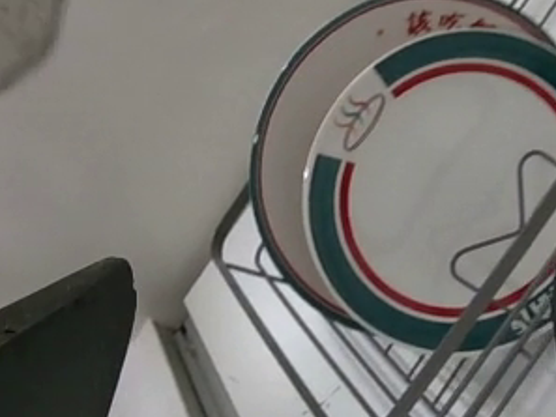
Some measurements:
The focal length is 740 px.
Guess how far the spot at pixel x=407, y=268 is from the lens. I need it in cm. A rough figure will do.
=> about 40 centimetres
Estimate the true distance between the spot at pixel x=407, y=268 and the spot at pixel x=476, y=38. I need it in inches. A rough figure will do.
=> about 5 inches
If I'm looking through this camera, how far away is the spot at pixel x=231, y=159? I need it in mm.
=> about 766 millimetres
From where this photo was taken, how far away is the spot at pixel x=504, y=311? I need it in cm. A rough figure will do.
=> about 41 centimetres
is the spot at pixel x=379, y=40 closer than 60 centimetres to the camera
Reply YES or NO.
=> YES
